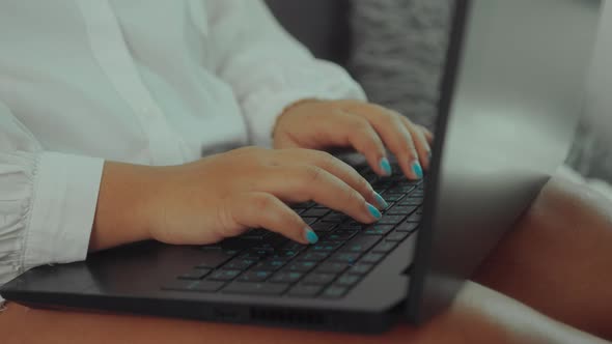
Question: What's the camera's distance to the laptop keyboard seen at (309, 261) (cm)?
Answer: ~65.1 centimeters

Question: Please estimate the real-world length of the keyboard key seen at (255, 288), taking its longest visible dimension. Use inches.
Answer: ~1.5 inches

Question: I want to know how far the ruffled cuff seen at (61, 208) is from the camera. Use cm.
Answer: ~73.2 centimeters

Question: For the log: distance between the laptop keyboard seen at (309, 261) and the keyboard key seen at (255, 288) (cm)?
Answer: ~4.5 centimeters

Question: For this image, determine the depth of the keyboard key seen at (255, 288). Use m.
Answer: ~0.622 meters

